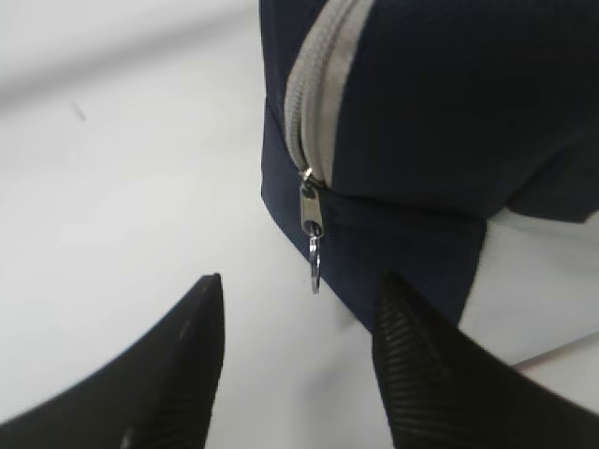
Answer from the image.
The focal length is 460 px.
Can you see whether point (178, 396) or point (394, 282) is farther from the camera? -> point (394, 282)
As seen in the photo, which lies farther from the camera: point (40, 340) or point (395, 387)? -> point (40, 340)
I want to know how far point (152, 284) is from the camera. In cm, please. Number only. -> 24.6
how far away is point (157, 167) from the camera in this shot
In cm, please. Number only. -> 31.6
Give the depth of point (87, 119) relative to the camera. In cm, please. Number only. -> 36.7
